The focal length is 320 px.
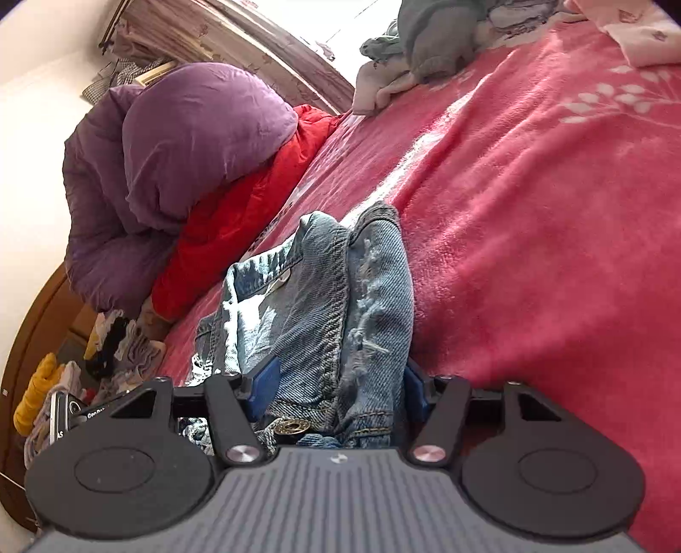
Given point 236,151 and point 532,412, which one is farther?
point 236,151

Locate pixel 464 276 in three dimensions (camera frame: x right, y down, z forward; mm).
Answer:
(60, -5, 140)

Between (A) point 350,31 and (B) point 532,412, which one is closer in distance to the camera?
(B) point 532,412

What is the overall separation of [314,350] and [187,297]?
2.069 feet

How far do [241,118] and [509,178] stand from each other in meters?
0.623

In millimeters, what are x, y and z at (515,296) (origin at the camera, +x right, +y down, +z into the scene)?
(72, 4, 113)

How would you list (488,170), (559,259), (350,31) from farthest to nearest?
1. (350,31)
2. (488,170)
3. (559,259)

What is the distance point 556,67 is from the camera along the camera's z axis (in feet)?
0.535

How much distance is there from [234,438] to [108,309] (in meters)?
0.933

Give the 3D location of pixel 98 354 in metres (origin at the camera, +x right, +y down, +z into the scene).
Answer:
(-0.518, 0.146, 0.534)

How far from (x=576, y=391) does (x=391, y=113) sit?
48.2 cm

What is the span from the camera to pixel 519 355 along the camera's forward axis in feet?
0.323

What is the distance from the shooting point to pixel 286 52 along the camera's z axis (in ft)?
5.337

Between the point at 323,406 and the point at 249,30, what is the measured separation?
2.276 metres

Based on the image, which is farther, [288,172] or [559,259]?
[288,172]

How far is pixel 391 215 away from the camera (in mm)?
149

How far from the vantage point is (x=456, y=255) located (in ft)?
0.499

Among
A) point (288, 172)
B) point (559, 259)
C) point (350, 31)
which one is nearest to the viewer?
point (559, 259)

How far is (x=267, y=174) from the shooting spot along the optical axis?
0.649 meters

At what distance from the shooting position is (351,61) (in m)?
2.620

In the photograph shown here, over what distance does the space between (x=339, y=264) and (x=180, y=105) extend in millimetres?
620

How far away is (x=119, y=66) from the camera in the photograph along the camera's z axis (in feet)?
4.900

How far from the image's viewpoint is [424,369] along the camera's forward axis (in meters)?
0.124
